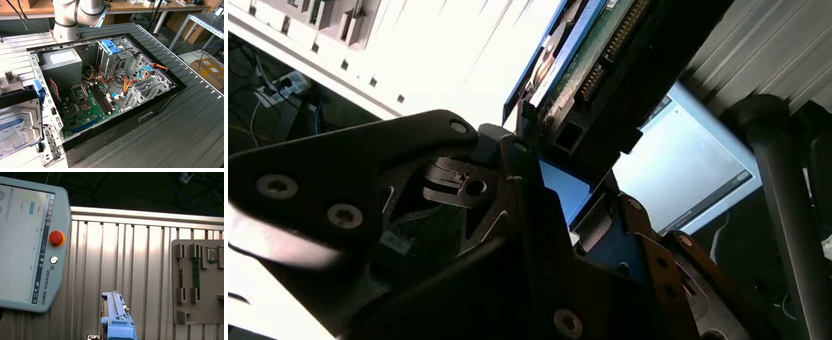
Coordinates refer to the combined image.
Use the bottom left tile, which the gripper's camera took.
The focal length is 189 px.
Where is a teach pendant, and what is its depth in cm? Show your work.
Position in the image: (10, 243)
Opposite edges: (4, 307), (27, 181)
Apparent size = √((27 − 4)² + (307 − 181)²) = 128 px
Actual size ≈ 29.4 cm
Distance = focal length × actual size ÷ apparent size = 189 × 29.4 ÷ 128 = 43.4 cm
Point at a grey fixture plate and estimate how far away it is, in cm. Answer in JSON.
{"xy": [212, 280], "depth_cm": 48.0}
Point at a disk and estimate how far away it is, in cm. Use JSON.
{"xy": [117, 336], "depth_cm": 10.9}
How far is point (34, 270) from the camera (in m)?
0.43
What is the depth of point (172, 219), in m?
0.49
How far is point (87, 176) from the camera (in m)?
1.31
